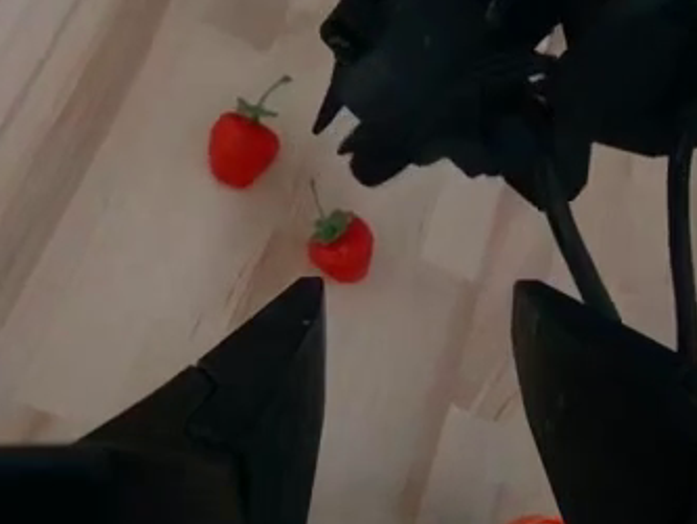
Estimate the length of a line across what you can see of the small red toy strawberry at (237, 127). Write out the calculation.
True span: about 3.6 cm
Edge pixels: (213, 124), (275, 134)
Span in the image = sqrt((275 - 213)^2 + (134 - 124)^2) = 63 px
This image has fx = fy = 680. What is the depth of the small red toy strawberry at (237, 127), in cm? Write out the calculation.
Depth = focal length * true span / span in the image = 680 * 3.6 / 63 = 38.9 cm
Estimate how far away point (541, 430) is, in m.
0.094
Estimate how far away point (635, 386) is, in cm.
6.9
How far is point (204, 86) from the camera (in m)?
0.421
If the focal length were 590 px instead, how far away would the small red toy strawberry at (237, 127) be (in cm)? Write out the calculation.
Depth = focal length * true span / span in the image = 590 * 3.6 / 63 = 33.7 cm
